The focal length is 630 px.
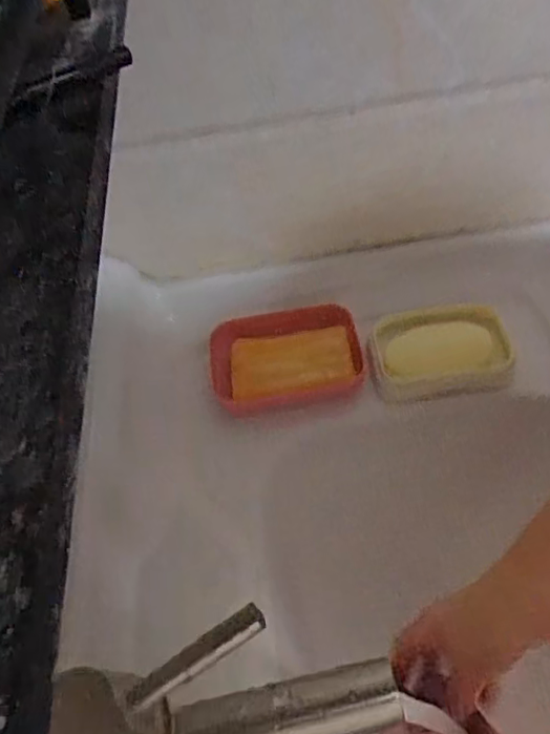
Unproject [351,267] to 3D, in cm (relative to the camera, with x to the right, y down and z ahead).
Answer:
(7.3, -9.5, 60.3)

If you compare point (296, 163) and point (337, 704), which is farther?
point (296, 163)

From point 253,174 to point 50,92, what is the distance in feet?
0.931

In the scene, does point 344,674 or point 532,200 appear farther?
point 532,200

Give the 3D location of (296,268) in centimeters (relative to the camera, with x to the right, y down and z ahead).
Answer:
(2.1, -9.4, 60.1)

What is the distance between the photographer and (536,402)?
0.511 meters

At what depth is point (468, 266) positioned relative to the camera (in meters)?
0.599

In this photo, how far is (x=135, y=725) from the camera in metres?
0.238

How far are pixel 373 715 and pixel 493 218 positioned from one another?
446mm

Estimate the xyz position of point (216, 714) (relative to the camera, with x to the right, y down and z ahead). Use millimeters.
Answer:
(-26, 156, 285)

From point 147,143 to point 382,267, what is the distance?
9.52 inches

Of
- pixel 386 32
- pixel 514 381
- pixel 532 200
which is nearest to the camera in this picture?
pixel 386 32

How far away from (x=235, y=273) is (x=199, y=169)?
10.9 cm

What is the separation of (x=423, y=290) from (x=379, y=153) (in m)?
0.144

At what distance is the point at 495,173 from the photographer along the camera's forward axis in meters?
0.553

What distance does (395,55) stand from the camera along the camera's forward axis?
0.470m

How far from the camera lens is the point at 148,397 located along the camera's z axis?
54.5cm

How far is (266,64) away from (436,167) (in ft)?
0.571

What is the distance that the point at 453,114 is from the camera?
0.512 m

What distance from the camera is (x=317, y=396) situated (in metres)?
0.531

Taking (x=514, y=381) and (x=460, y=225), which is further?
(x=460, y=225)

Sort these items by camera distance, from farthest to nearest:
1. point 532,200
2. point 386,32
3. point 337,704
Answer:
point 532,200 → point 386,32 → point 337,704

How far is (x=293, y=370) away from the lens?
540 millimetres
